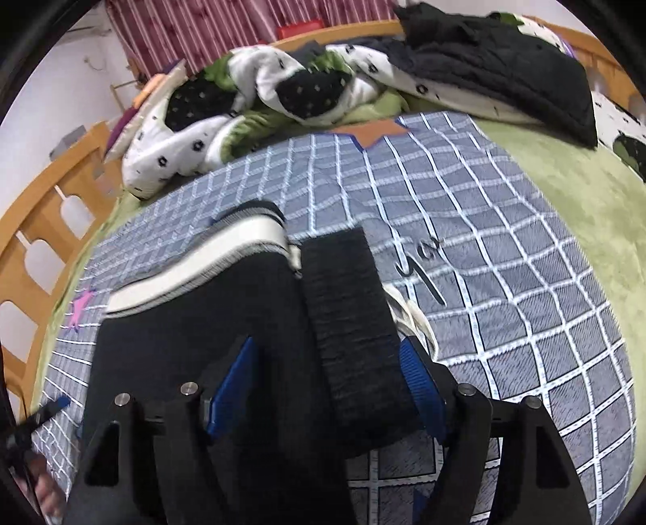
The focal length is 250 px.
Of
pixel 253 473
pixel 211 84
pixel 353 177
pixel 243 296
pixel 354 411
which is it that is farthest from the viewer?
pixel 211 84

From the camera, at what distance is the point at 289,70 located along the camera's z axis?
34.8 centimetres

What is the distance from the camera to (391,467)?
0.12 meters

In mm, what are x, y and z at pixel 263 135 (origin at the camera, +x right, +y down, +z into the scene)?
(-136, -291, 451)

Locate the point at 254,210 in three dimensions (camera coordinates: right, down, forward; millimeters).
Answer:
(-55, -48, 176)

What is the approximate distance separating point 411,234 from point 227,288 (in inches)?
6.64

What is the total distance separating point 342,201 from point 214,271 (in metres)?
0.17

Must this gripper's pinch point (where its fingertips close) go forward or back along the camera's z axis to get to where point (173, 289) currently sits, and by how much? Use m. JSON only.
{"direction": "forward", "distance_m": 0.031}

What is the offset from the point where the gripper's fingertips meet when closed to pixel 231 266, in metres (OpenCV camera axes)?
(-0.062, -0.042, 0.020)

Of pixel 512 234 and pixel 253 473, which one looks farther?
pixel 512 234

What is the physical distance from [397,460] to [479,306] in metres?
0.12

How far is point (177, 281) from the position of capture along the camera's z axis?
0.531ft

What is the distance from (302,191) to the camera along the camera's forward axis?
309mm

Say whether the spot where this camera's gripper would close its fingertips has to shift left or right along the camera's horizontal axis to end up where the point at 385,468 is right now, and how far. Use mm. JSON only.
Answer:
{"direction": "right", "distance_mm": 34}

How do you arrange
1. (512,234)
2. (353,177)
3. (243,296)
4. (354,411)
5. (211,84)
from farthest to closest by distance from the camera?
(211,84), (353,177), (512,234), (243,296), (354,411)

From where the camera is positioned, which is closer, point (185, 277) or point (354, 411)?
point (354, 411)

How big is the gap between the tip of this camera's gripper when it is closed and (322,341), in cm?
0.7

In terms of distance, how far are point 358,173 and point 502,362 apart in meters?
0.28

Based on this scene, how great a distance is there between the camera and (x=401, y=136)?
355mm

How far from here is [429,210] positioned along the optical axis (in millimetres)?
239

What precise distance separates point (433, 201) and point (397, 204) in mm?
40

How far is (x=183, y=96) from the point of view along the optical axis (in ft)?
1.18

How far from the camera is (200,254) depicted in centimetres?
16.3

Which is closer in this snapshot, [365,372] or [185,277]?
[365,372]

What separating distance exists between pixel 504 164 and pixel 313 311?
0.993ft

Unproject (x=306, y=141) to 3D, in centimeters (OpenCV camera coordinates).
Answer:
(-3.8, -24.1, 40.4)

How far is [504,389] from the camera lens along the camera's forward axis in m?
0.12
